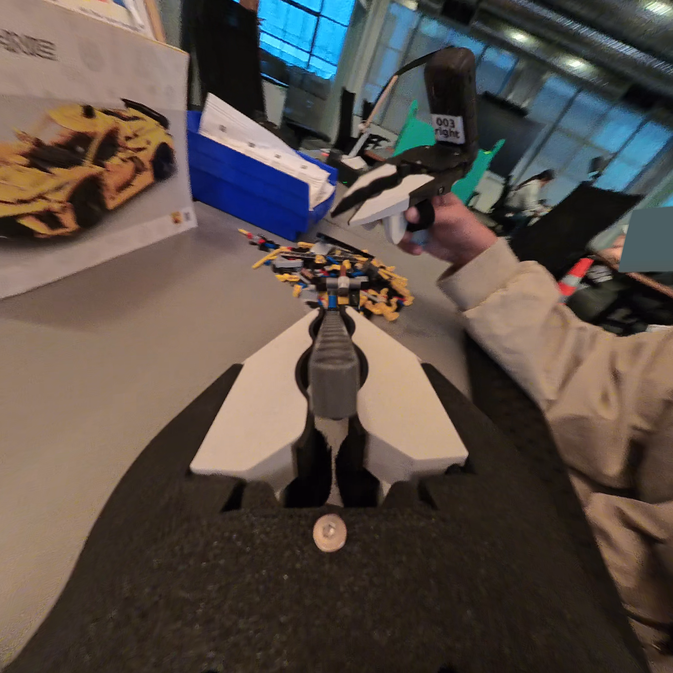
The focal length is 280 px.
Q1. The spot at pixel (x=236, y=18) — depth, in m?
A1. About 1.098 m

Q2. Which sits further from the lens, the spot at pixel (x=33, y=556) or the spot at pixel (x=265, y=180)?
A2. The spot at pixel (x=265, y=180)

Q3. Please identify which of the spot at pixel (x=383, y=347) and the spot at pixel (x=515, y=47) is nearest the camera.
A3. The spot at pixel (x=383, y=347)

Q4. How much distance lies between the spot at pixel (x=269, y=14) and the spot at pixel (x=383, y=347), point to point, in m?
A4. About 7.404 m

Q5. What's the as-the-crow-flies distance from the spot at pixel (x=265, y=180) to the spot at pixel (x=236, y=18), in m?
A5. About 1.223 m

Q6. Please determine whether the spot at pixel (x=177, y=283) is closer to the camera than the spot at pixel (x=269, y=14).
A6. Yes

